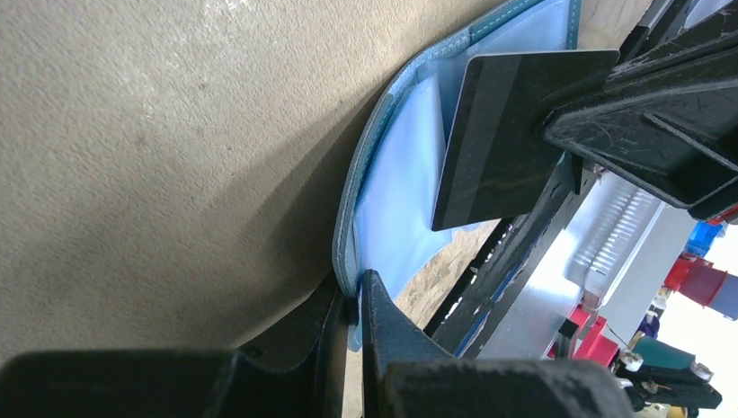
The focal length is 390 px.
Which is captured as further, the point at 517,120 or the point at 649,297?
the point at 649,297

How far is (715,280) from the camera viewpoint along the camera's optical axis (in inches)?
83.26

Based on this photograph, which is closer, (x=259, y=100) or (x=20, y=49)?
(x=20, y=49)

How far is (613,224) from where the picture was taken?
2.035 ft

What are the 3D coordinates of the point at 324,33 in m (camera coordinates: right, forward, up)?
(-0.012, 0.104, 0.047)

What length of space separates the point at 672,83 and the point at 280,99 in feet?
0.429

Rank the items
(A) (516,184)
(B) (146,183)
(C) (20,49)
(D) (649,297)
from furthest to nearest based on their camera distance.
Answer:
(D) (649,297) → (A) (516,184) → (B) (146,183) → (C) (20,49)

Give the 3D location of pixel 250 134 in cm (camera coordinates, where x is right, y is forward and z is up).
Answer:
(-3.1, 10.0, 1.9)

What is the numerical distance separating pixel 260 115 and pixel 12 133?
1.90 inches

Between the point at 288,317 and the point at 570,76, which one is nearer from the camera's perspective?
the point at 288,317

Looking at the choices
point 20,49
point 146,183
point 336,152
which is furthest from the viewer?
point 336,152

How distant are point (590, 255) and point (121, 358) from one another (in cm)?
66.4

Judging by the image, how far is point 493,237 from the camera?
266mm

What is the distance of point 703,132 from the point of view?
0.483ft

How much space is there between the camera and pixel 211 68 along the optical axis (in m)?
0.087

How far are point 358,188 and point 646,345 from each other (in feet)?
8.582

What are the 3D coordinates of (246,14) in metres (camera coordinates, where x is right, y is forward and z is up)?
(-0.027, 0.087, 0.044)

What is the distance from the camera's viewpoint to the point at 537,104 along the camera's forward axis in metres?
0.140

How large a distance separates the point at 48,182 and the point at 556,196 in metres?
0.319

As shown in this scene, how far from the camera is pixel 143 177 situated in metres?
0.086

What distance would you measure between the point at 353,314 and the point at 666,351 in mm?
2583

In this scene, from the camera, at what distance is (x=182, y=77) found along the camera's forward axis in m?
0.083

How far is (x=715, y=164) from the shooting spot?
151 millimetres
